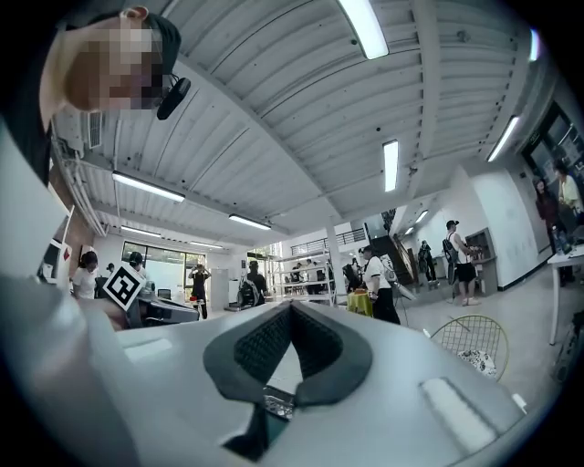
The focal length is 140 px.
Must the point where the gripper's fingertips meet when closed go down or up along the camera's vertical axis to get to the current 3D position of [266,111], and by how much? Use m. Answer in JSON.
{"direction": "up", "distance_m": 1.384}

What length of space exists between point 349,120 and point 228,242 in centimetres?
465.6

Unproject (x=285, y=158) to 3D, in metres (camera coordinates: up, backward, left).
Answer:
(0.997, -1.679, 0.107)

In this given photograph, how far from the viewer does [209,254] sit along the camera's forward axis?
204.19 inches

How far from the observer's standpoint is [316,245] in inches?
221.11

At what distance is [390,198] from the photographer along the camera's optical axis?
3.144m

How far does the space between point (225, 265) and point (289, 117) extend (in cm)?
578.7

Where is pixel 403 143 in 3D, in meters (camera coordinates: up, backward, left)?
(1.407, -1.572, -1.717)

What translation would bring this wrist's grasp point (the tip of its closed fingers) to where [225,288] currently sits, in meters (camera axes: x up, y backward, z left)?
(-2.266, -5.173, 2.846)

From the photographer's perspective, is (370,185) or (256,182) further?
(370,185)

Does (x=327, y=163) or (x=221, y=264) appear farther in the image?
(x=221, y=264)

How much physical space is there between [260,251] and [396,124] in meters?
5.254

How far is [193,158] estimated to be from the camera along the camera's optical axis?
1577mm

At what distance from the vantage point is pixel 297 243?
18.201 feet

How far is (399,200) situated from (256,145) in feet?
11.614

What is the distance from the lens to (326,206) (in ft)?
10.936

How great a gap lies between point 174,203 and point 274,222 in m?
2.533

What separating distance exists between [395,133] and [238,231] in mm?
4505

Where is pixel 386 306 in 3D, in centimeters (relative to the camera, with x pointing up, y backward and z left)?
(-101.9, -160.2, -131.4)

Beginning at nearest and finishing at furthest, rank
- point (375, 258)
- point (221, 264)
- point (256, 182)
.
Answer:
point (375, 258) < point (256, 182) < point (221, 264)

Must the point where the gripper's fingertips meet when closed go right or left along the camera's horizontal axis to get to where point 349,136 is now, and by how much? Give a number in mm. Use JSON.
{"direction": "right", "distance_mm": 757}

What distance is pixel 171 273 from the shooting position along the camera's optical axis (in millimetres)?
4154

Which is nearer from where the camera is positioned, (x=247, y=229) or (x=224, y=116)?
(x=224, y=116)

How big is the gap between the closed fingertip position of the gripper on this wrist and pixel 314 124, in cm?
190.2

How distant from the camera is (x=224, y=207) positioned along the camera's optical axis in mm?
2822

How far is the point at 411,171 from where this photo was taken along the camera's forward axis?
68.14 inches

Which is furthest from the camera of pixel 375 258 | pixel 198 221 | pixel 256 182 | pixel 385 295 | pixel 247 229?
pixel 247 229
